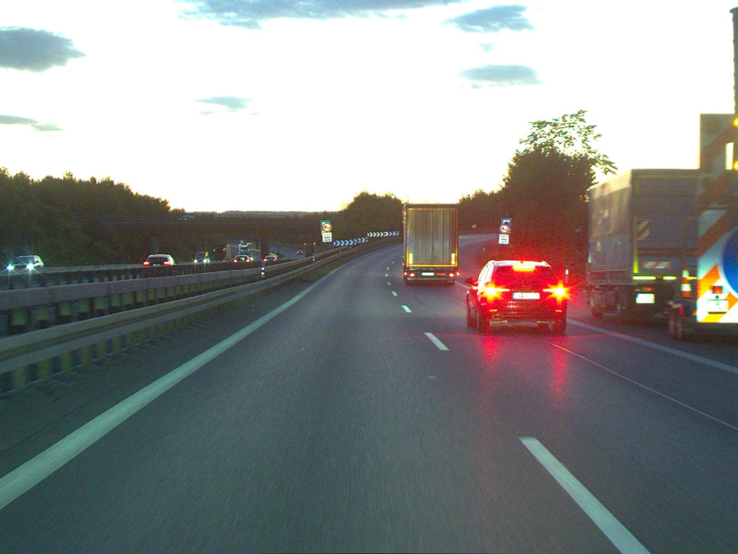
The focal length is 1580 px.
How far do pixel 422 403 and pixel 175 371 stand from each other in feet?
16.3

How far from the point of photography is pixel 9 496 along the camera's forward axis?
1003cm

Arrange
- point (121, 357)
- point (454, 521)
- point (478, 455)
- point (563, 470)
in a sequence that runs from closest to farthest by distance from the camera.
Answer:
1. point (454, 521)
2. point (563, 470)
3. point (478, 455)
4. point (121, 357)

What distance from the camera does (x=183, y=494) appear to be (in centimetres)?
1020

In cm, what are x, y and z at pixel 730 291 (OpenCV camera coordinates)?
(624, 24, 2723)

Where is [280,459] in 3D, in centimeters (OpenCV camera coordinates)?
(-66, 135, 1182)

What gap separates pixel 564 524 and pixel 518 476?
1.97 metres

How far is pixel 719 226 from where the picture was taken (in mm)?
27207

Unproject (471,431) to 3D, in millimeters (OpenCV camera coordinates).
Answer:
(901, 1346, 13858)

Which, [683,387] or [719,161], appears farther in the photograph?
[719,161]

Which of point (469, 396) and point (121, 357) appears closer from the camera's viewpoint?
point (469, 396)

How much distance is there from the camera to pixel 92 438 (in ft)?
42.6

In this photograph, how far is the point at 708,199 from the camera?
1075 inches

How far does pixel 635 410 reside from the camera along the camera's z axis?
15831 millimetres

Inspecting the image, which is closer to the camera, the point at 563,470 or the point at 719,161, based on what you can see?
the point at 563,470

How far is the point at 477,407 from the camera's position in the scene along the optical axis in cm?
1592

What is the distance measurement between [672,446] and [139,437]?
14.3 feet

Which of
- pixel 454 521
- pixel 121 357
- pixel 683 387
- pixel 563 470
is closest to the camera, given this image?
pixel 454 521

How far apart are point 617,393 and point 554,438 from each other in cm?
464

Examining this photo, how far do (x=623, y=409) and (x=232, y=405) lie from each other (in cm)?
392

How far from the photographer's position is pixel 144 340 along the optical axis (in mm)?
24895

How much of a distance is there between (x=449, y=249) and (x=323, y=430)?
204 feet

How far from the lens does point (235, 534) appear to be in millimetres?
8698
